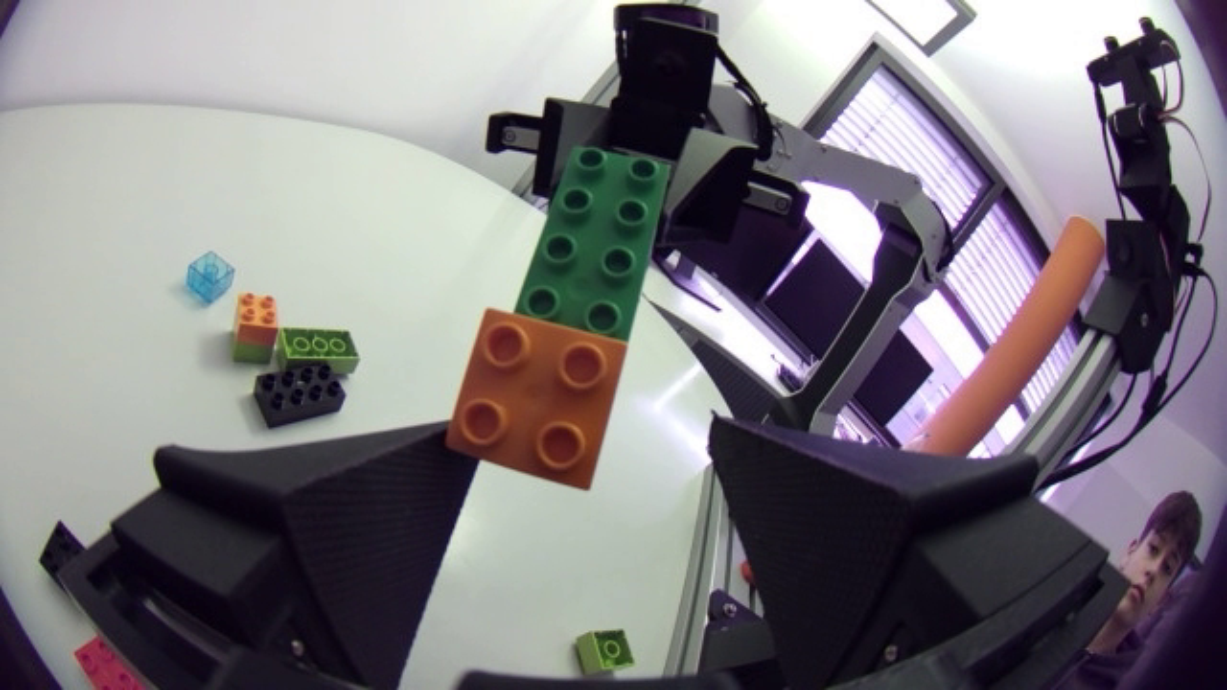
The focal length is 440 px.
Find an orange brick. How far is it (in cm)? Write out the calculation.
Pixel: (539, 386)
Edge pixels: (516, 469), (554, 324)
Span in pixels = sqrt((554 - 516)**2 + (469 - 324)**2) = 150 px
Real span ~ 3.1 cm
Distance = focal length * real span / span in pixels = 440 * 3.1 / 150 = 9.1 cm
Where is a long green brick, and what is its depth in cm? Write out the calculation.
Pixel: (581, 288)
Edge pixels: (546, 225), (649, 254)
Span in pixels = sqrt((649 - 546)**2 + (254 - 225)**2) = 107 px
Real span ~ 2.9 cm
Distance = focal length * real span / span in pixels = 440 * 2.9 / 107 = 11.9 cm
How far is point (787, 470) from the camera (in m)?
0.070
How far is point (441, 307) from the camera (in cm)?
47.4
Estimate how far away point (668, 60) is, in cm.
18.8
